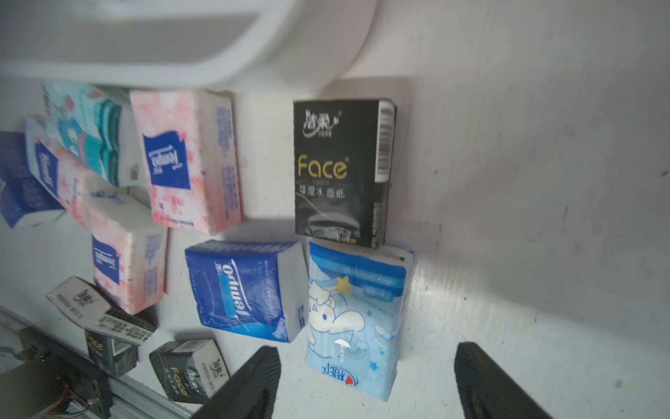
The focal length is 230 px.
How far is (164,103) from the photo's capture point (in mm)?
124

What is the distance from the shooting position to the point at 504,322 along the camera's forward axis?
0.115 metres

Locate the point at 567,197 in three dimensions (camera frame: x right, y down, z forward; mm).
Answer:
(92, -7, 97)

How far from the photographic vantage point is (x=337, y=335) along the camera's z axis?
0.127m

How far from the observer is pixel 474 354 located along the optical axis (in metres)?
0.080

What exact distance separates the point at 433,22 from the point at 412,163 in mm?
57

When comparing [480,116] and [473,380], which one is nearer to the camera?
[473,380]

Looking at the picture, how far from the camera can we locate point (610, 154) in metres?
0.090

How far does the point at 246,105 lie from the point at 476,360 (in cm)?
16.0

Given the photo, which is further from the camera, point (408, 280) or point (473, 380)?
point (408, 280)

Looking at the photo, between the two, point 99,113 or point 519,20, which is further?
point 99,113

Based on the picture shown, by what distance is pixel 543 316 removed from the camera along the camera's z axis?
0.355 ft

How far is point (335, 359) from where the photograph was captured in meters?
0.131

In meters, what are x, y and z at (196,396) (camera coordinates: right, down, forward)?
(-0.124, 0.138, 0.192)

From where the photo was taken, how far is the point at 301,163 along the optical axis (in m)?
0.116

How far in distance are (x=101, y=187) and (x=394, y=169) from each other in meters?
0.220

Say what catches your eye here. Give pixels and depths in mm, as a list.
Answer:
- light-blue cartoon packet (357, 318): 121 mm
- black packet (341, 169): 109 mm

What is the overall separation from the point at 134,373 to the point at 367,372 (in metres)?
0.294
